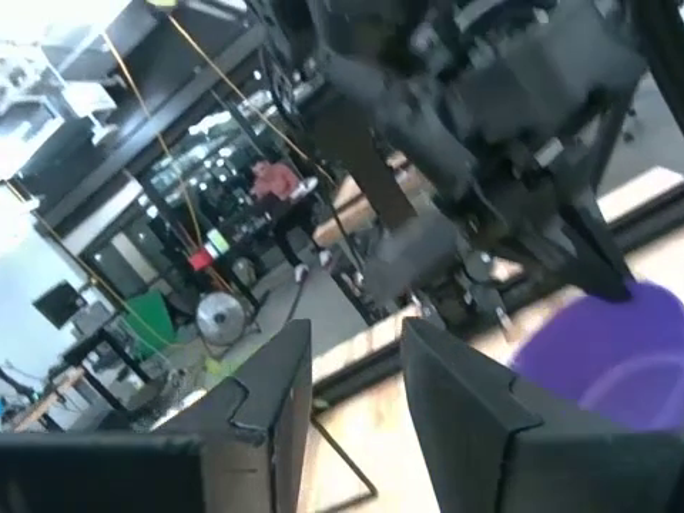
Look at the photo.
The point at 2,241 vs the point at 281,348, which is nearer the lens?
the point at 281,348
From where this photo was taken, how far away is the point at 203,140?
approx. 4.85 m
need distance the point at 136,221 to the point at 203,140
approx. 1.15 m
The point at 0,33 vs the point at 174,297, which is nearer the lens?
the point at 0,33
